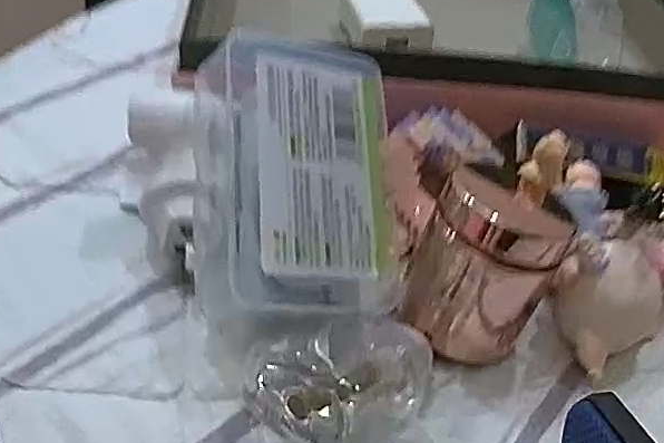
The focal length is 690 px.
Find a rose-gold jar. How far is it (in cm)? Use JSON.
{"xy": [485, 259], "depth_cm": 20.0}
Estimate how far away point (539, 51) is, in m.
0.347
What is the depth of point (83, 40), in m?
0.366
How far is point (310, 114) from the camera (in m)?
0.216
